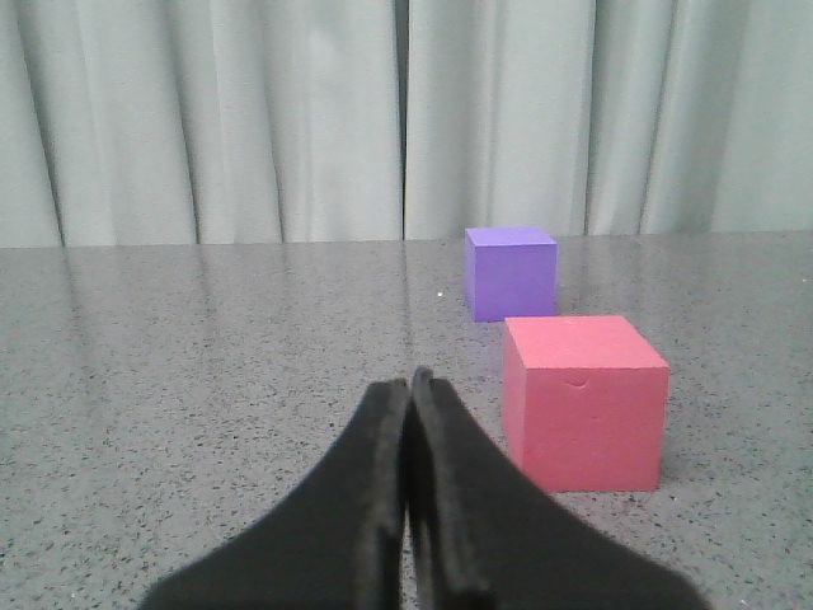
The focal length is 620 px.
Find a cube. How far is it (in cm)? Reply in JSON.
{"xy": [586, 381], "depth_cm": 26.0}
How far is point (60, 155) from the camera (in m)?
0.707
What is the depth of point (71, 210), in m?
0.726
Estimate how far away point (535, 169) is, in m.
0.711
